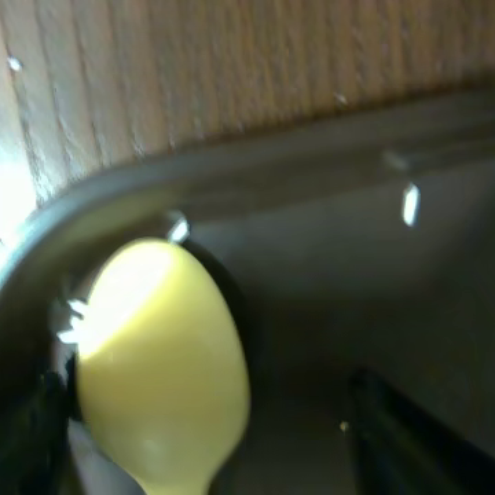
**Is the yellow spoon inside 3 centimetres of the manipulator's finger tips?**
yes

